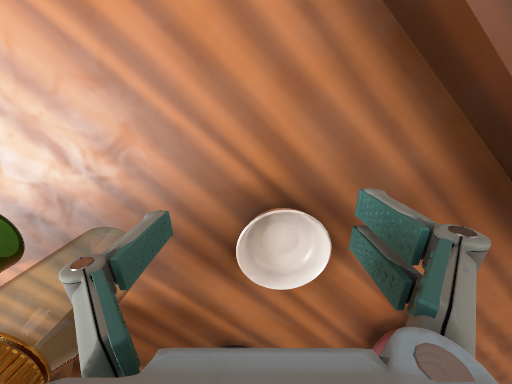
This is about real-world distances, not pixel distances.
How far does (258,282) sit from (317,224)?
7.5cm

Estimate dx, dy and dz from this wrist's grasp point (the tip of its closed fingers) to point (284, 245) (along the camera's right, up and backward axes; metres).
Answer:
(0.023, -0.031, -0.055)

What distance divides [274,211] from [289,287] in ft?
0.25

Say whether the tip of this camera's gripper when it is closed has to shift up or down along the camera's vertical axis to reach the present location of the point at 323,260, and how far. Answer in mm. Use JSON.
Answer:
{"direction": "down", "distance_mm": 40}

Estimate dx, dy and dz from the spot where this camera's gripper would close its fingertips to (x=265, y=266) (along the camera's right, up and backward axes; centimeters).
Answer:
(0.6, -5.2, -5.7)

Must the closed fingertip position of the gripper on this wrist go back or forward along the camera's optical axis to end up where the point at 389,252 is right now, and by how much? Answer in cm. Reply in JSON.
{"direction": "back", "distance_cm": 2.8}

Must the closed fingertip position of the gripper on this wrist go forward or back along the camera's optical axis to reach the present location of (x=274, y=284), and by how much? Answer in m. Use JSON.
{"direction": "forward", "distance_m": 0.048}

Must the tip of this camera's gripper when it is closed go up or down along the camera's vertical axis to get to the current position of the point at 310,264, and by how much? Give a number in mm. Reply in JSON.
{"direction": "down", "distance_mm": 47}

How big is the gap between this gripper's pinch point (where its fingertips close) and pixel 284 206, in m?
0.05

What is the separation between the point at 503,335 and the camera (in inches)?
9.32

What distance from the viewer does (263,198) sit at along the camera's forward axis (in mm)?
175

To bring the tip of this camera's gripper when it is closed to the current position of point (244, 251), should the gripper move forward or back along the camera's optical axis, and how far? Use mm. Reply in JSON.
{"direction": "forward", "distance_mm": 44}

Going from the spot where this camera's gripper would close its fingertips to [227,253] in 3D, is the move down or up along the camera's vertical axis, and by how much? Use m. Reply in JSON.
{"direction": "down", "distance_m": 0.043}

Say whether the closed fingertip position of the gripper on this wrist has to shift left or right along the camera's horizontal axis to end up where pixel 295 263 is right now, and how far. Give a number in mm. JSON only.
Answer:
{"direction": "right", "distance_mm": 34}

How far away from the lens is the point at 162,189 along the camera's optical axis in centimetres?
17.2

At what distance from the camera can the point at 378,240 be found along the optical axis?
0.364 ft

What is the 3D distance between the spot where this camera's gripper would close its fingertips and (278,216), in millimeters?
45

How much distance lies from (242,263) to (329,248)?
7.5cm

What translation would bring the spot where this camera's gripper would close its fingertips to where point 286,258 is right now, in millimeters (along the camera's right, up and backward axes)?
(26, -45, -59)

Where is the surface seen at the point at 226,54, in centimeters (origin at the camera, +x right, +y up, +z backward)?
(-2.1, 9.8, -13.8)
